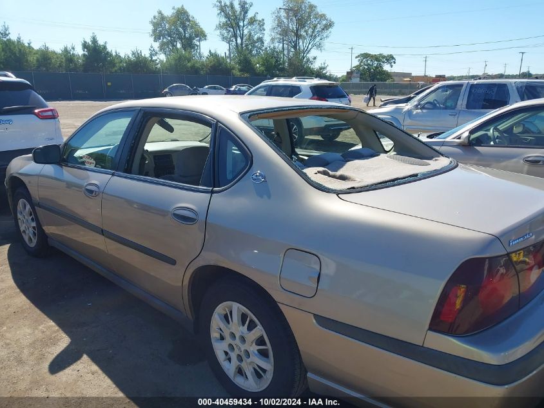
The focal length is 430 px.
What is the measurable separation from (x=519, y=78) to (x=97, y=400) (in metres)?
8.94

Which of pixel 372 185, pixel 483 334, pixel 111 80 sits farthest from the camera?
pixel 111 80

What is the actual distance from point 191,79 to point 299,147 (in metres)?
51.1

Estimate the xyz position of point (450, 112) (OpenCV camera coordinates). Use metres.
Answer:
(3.64, -1.87, 8.78)

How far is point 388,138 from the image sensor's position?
348 cm

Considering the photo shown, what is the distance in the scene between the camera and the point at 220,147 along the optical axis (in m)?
2.54

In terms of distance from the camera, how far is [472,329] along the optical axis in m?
1.63

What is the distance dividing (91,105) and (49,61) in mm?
24899

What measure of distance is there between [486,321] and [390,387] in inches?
18.3

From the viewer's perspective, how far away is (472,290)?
162 cm

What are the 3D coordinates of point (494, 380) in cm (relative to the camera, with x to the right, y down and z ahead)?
(80, 64, 155)

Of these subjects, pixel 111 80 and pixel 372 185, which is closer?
pixel 372 185

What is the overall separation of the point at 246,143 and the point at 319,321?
1.04 meters

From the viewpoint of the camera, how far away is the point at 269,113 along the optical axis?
9.04 feet

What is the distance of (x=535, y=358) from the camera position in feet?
5.43

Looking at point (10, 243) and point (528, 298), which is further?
point (10, 243)

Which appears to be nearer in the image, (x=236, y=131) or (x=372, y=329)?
(x=372, y=329)

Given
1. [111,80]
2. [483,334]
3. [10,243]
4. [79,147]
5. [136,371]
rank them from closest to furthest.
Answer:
[483,334], [136,371], [79,147], [10,243], [111,80]

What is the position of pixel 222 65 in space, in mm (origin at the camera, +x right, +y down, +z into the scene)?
(-6934, -19251, 59651)

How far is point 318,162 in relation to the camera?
2.80 m

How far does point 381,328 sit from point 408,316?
0.13m

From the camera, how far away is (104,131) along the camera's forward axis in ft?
13.1

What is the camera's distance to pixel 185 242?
2.48 meters
